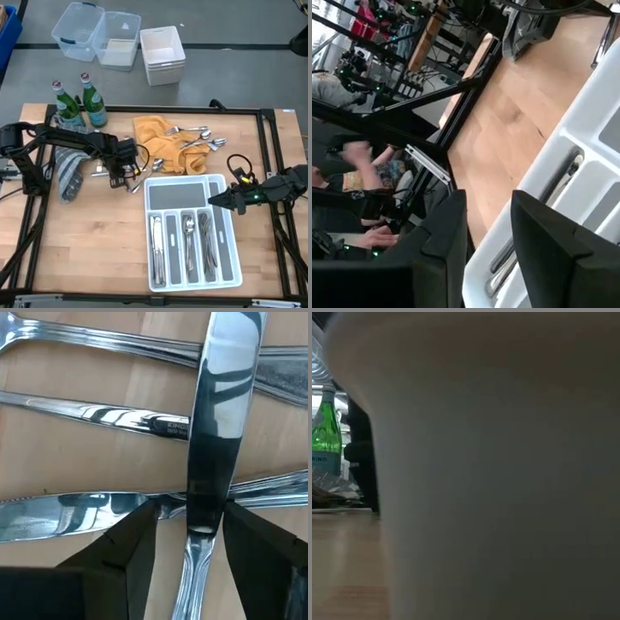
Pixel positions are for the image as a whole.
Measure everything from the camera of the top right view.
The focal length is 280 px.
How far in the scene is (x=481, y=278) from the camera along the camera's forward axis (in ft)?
1.342

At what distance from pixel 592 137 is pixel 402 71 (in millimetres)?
2052

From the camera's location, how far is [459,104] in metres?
0.751

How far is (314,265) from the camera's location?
3.4cm

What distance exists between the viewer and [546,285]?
7.5cm

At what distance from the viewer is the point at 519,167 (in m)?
0.461

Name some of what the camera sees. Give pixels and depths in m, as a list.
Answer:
- knife handle [560,175]: 0.356 m

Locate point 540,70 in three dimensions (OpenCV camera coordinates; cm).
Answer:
(13.5, -15.1, 50.3)

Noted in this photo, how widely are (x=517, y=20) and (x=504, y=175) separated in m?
0.309

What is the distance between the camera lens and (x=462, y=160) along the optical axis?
66.2cm

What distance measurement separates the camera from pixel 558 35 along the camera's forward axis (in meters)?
0.494

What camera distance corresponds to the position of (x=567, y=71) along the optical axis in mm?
437

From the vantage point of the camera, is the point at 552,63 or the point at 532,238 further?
the point at 552,63

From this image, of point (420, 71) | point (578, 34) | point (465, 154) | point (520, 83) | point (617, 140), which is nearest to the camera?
point (617, 140)

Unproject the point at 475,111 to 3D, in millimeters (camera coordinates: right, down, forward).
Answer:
(22, -108, 700)

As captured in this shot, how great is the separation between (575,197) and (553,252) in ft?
0.841
